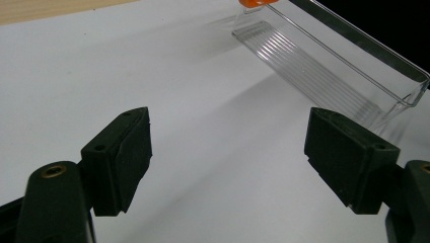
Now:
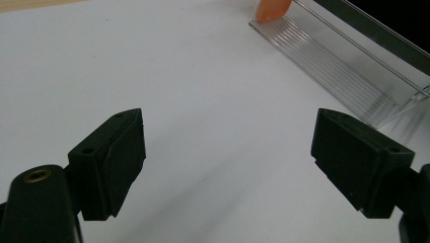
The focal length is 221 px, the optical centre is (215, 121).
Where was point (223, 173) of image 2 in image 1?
[202, 192]
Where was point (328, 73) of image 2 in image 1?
[312, 82]
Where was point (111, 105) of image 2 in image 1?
[85, 123]
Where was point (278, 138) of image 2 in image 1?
[260, 151]
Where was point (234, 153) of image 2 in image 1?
[214, 169]
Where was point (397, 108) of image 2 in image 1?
[381, 116]
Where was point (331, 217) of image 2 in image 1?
[315, 233]
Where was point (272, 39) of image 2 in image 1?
[255, 49]
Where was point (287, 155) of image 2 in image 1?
[270, 169]
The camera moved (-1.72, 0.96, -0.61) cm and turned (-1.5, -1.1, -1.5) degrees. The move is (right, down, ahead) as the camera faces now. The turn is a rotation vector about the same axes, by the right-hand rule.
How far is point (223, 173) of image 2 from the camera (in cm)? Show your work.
Same point in image 1: (202, 192)
Lens distortion: small
Corrected for the turn = (202, 192) rotated by (1.5, 1.1, 1.5) degrees = (205, 185)
Disparity in x = 205 - 223 = -18 px
Pixels from centre = 205 - 215 = -10 px
Depth = (focal length * move right - pixels from centre * move ahead) / disparity = (221 * (-1.72) - (-10) * (-0.61)) / (-18) = (-380.12 - 6.1) / (-18) = -386.22 / (-18) = 21.5 cm
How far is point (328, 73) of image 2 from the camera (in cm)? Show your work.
Same point in image 1: (312, 82)
Lens distortion: small
Corrected for the turn = (312, 82) rotated by (1.5, 1.1, 1.5) degrees = (319, 78)
Disparity in x = 319 - 328 = -9 px, too small to triangulate
Estimated depth ≈ 34.1 cm
